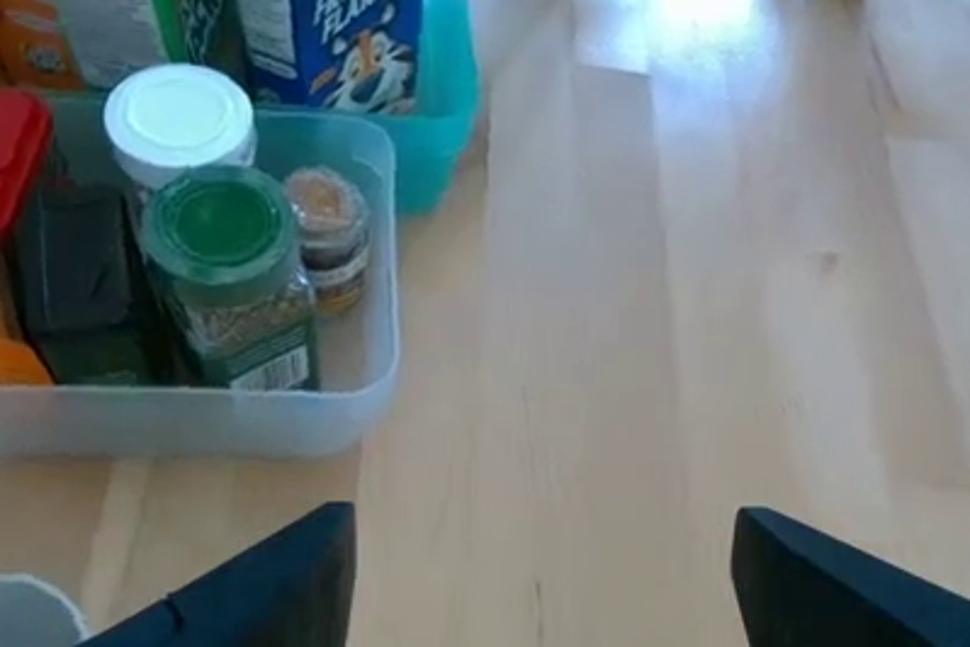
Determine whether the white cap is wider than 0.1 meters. no
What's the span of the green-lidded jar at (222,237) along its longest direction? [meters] approximately 0.075 meters
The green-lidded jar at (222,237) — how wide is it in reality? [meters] approximately 0.041 meters
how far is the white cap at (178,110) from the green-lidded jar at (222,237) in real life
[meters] approximately 0.051 meters
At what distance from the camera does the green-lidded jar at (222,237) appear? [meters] approximately 0.227 meters
